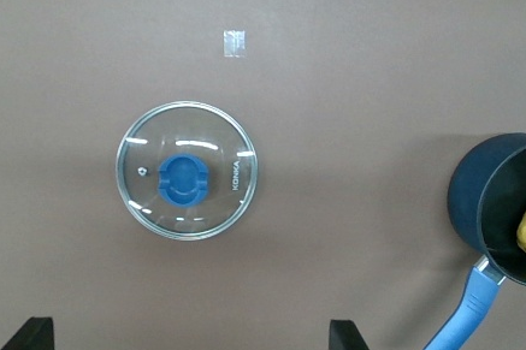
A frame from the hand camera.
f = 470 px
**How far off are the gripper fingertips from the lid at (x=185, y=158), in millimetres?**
~357 millimetres

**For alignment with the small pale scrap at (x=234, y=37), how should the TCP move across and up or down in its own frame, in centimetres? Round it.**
right: 2 centimetres, up: 16 centimetres

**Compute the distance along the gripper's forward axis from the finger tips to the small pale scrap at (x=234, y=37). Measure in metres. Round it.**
~0.40 metres

